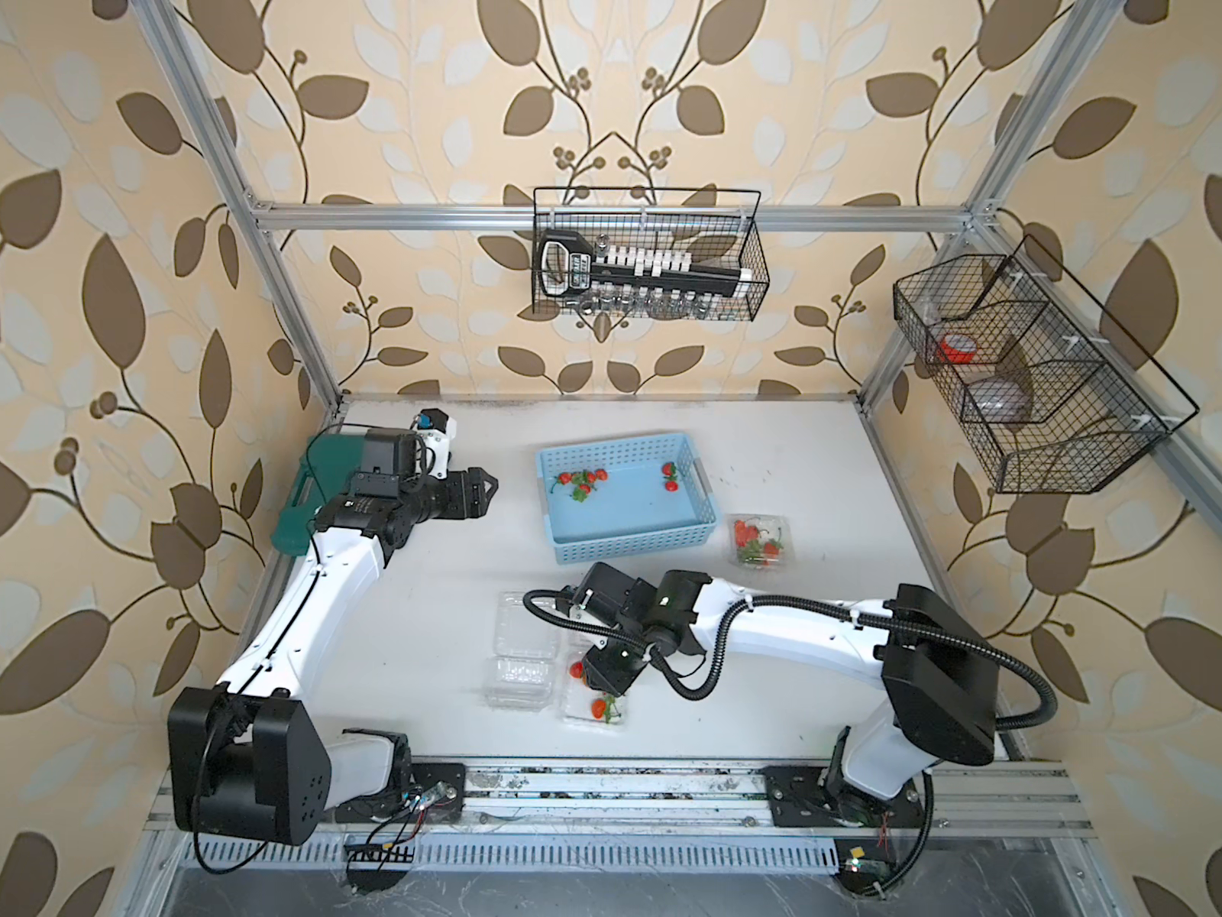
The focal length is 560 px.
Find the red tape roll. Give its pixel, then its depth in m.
(958, 348), 0.828 m
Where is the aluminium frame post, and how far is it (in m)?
(158, 19), 0.730 m
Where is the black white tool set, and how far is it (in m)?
(609, 280), 0.880 m
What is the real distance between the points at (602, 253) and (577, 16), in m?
0.30
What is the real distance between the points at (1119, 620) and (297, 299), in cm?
136.6
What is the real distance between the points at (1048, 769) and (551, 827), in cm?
69.9
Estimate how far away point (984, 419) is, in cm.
68.2
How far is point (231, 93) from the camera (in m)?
0.82
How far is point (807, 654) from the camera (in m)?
0.50
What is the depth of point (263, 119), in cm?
84.8
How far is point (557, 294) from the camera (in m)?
0.92
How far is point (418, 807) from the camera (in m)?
0.74
